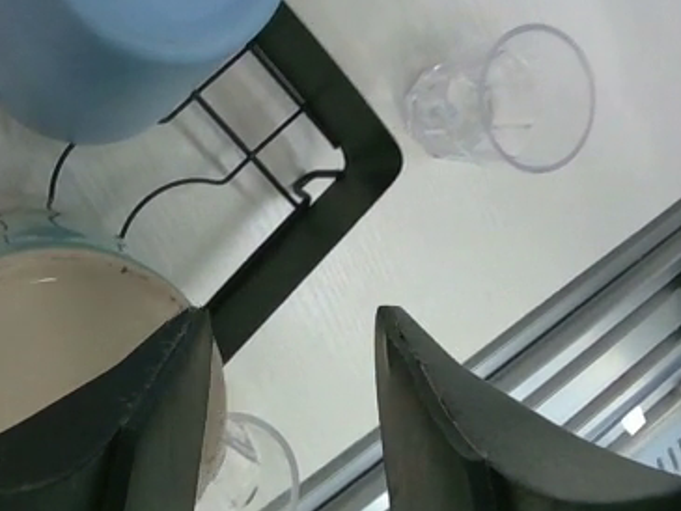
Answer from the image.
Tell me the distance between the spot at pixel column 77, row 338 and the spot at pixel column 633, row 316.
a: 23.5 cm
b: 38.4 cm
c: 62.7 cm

b: 38.4 cm

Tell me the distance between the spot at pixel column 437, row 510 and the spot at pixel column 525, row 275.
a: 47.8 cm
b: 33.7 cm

b: 33.7 cm

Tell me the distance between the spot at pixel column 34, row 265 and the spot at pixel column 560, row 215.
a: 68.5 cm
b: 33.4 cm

b: 33.4 cm

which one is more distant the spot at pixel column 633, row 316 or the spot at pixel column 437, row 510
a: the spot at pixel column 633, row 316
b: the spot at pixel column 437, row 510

a: the spot at pixel column 633, row 316

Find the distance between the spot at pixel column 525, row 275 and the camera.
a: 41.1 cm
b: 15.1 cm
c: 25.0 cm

a: 41.1 cm

